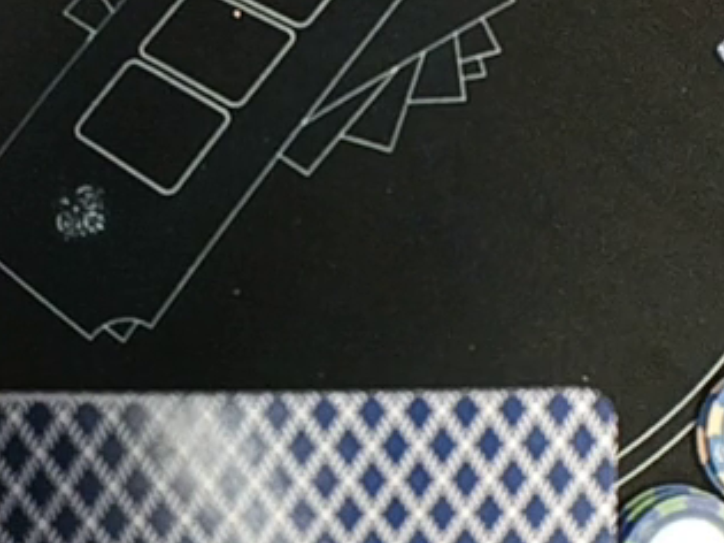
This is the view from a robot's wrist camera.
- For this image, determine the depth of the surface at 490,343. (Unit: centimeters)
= 21.4
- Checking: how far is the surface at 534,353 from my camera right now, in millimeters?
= 213
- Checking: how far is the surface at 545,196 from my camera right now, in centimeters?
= 22.5
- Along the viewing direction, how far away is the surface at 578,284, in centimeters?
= 21.7
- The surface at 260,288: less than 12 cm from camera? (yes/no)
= No.
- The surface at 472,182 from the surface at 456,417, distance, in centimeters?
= 17.0
